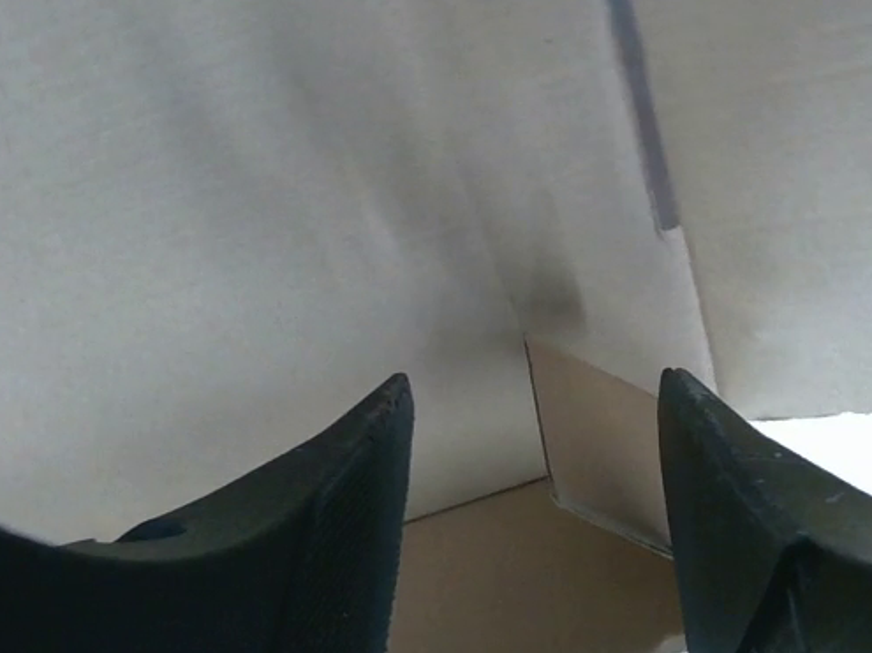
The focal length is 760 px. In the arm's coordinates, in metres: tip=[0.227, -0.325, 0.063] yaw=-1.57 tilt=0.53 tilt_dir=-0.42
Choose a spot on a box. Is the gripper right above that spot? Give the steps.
Box: at (133, 132)
Going straight down, the gripper lands at: (494, 294)
Gap right in the image: about -0.077 m
Gap up in the image: about 0.044 m
Image right, in the arm's axes = (cos(yaw), sin(yaw)) = (cos(-1.57), sin(-1.57)) = (0.001, -1.000)
Image up, in the arm's axes = (-sin(yaw), cos(yaw)) = (1.000, 0.001)
Move = gap right * image right + gap up * image up = -0.077 * (0.001, -1.000) + 0.044 * (1.000, 0.001) = (0.044, 0.077) m
Goal = tip + move = (0.227, -0.325) + (0.044, 0.077) = (0.271, -0.248) m
Length of the move = sqrt(0.044^2 + 0.077^2) = 0.089 m
Lined up (within 0.02 m)? 0.089 >= 0.02, so no
